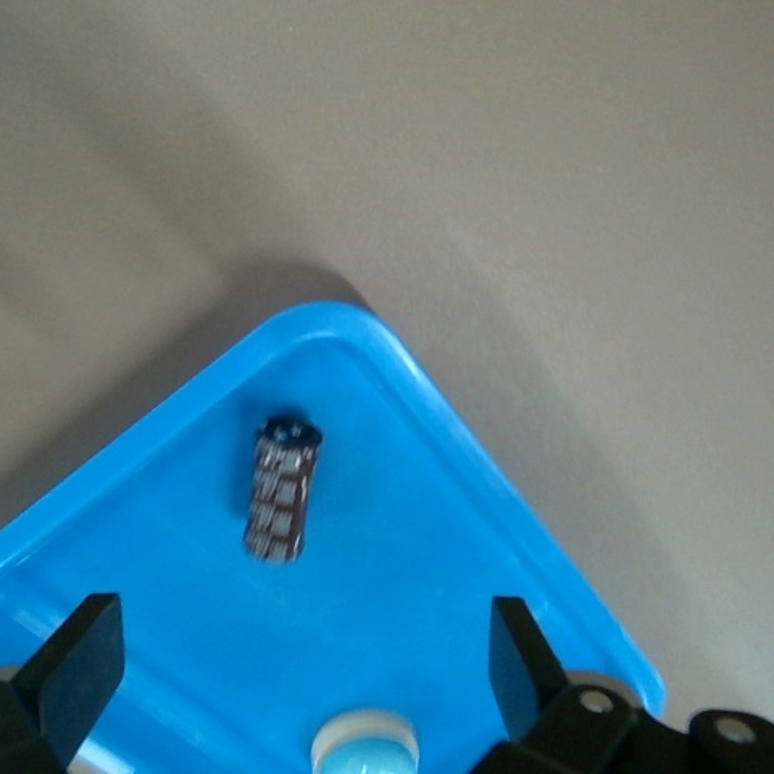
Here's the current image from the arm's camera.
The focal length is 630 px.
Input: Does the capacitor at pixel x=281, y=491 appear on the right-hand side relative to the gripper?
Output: nope
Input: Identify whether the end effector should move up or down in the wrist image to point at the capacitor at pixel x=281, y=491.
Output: up
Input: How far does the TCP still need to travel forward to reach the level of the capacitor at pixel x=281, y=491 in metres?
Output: about 0.106 metres
